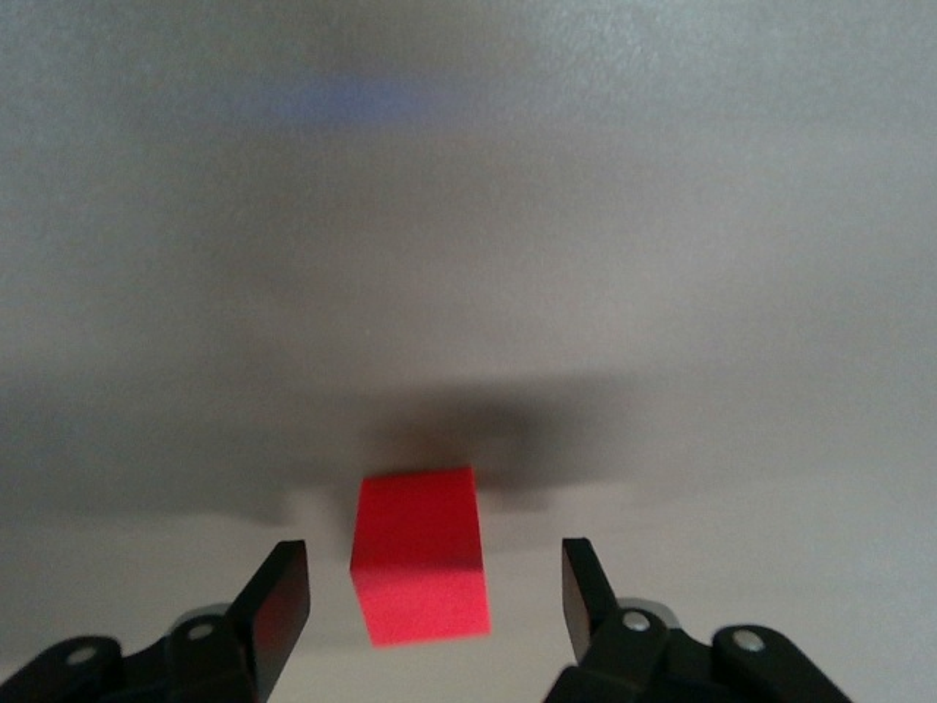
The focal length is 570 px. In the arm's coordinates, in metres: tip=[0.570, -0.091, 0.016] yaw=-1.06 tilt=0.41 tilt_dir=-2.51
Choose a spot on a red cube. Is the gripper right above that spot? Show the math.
Red cube: at (420, 555)
Going straight down, the gripper lands at: (434, 560)
Error right in the image ≈ -0.004 m
Error up in the image ≈ 0.016 m
Image right, in the arm's axes = (cos(yaw), sin(yaw)) = (cos(-1.06), sin(-1.06)) = (0.489, -0.872)
Image up, in the arm's axes = (-sin(yaw), cos(yaw)) = (0.872, 0.489)
Move = error right × image right + error up × image up = -0.004 × (0.489, -0.872) + 0.016 × (0.872, 0.489) = (0.012, 0.011) m
Goal = tip + move = (0.570, -0.091) + (0.012, 0.011) = (0.582, -0.080) m
Distance to move = √(0.012² + 0.011²) = 0.016 m
Lined up (within 0.02 m)? 0.016 < 0.02, so yes
